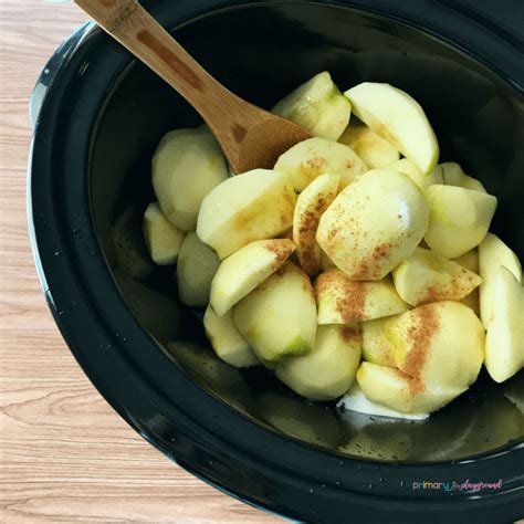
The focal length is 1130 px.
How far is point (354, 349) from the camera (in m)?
0.679
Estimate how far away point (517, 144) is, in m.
0.704
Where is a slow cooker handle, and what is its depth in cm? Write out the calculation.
Location: (55, 67)
Endpoints: (29, 117), (86, 22)
Apparent size = √((86 - 29)² + (117 - 22)²) = 111 px
Real size ≈ 6.3 cm
Distance = focal length × real size / apparent size = 1130 × 6.3 / 111 = 64.1 cm
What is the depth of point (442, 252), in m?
0.696
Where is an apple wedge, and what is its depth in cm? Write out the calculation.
Location: (374, 224)
Endpoints: (335, 264), (415, 184)
Apparent size = √((415 - 335)² + (264 - 184)²) = 113 px
Real size ≈ 6.5 cm
Distance = focal length × real size / apparent size = 1130 × 6.5 / 113 = 65.0 cm
